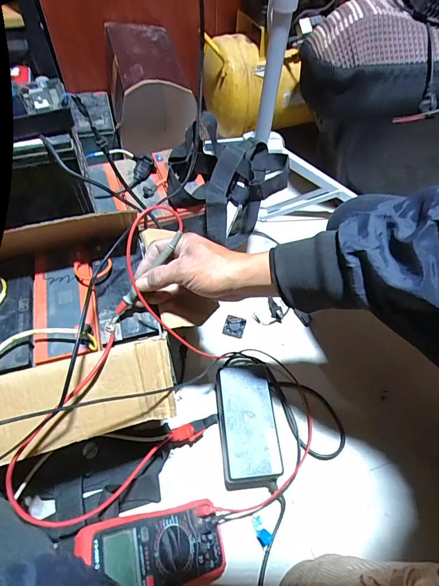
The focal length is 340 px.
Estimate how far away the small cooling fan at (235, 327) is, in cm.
66.1
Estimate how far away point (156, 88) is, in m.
0.68
